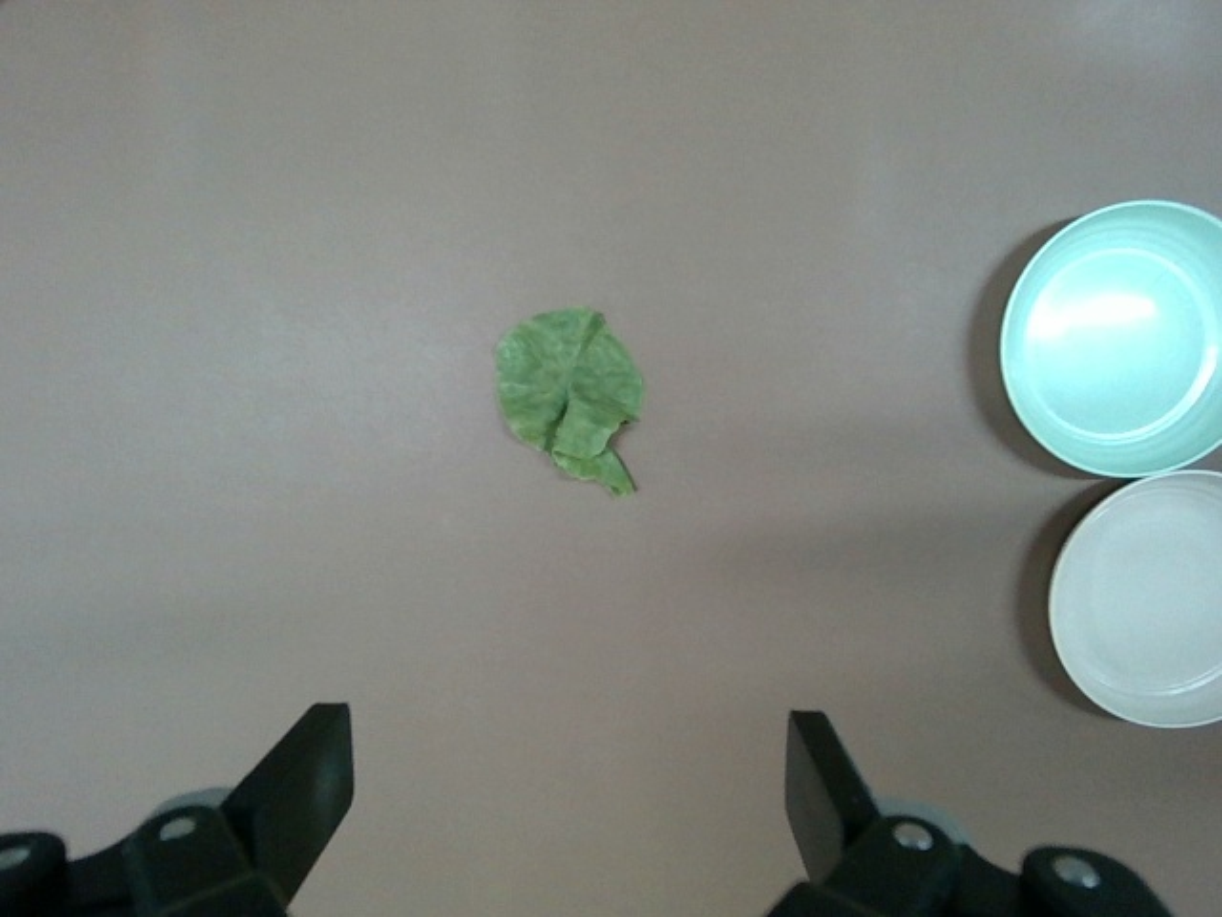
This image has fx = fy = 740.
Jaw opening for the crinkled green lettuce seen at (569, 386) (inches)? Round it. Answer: 4 in
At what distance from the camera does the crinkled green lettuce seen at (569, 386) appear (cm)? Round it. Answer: 56 cm
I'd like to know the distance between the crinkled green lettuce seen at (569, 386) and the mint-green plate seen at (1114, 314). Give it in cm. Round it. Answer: 41 cm
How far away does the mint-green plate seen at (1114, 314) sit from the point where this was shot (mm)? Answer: 549 mm
